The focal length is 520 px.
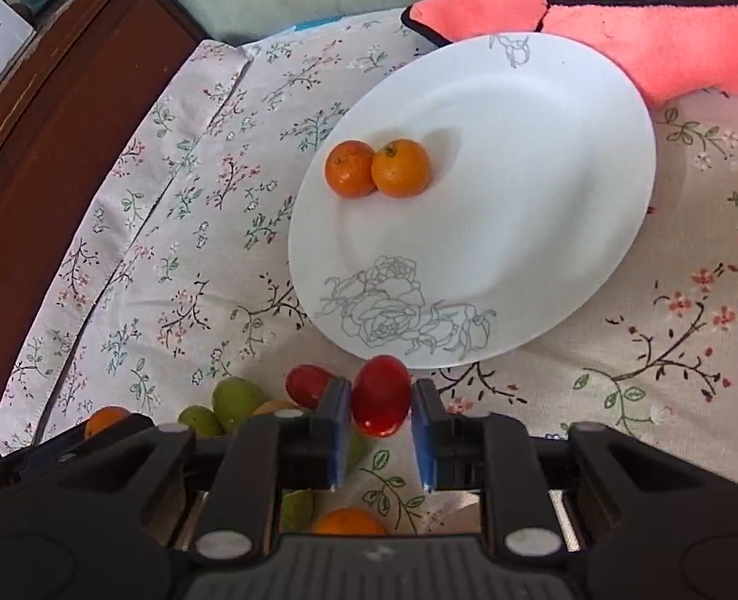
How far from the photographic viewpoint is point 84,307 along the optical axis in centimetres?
41.7

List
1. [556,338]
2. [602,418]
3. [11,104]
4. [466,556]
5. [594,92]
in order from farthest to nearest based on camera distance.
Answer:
[11,104] → [594,92] → [556,338] → [602,418] → [466,556]

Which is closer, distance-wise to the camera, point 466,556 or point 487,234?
point 466,556

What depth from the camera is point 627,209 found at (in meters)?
0.196

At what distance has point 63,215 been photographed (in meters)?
0.423

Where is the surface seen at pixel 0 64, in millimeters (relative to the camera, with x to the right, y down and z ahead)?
(-358, -220, 378)

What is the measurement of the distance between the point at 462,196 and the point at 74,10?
398mm

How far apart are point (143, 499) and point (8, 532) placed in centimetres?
2.1

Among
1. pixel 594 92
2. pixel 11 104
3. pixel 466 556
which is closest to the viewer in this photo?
pixel 466 556

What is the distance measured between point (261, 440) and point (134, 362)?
0.300 meters

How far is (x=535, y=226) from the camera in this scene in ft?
0.753

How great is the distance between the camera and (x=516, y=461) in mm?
80

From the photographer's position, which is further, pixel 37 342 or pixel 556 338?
pixel 37 342

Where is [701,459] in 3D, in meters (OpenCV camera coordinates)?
(0.121, 0.060, 0.159)

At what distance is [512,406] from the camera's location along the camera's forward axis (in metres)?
0.205

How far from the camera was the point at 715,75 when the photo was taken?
189 millimetres

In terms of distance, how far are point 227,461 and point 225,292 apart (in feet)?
0.847

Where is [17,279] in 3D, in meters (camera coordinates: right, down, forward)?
(-0.315, -0.014, 0.396)

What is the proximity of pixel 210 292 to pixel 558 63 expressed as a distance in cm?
25.4

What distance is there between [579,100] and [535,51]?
0.047 m

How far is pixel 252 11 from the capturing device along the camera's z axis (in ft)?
1.538

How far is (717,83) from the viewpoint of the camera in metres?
0.192

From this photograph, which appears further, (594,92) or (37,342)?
(37,342)
